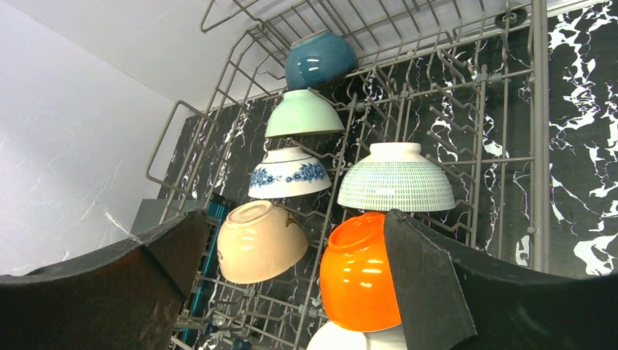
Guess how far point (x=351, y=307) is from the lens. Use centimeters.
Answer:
24.2 centimeters
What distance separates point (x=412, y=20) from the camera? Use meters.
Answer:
0.459 meters
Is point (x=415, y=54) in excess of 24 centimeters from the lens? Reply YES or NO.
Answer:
YES
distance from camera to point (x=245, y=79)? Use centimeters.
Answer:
69.4 centimeters
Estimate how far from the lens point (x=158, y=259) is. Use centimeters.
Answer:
10.1 centimeters
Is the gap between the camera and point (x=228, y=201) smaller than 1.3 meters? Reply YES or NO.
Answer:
YES
